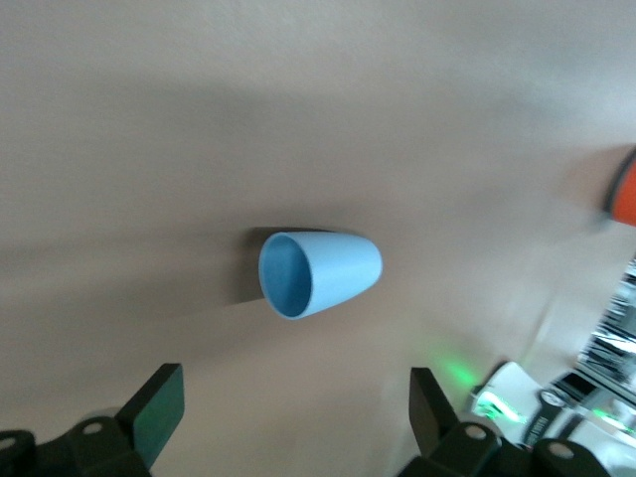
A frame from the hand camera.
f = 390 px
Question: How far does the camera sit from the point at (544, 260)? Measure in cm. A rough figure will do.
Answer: 79 cm

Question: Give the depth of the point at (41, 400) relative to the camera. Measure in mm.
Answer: 297 mm

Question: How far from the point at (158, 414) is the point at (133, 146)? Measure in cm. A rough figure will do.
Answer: 20 cm

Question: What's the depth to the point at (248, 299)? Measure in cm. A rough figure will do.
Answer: 38 cm

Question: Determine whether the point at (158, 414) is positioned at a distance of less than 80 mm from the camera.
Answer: no

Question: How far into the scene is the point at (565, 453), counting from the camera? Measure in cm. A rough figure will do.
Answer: 9 cm

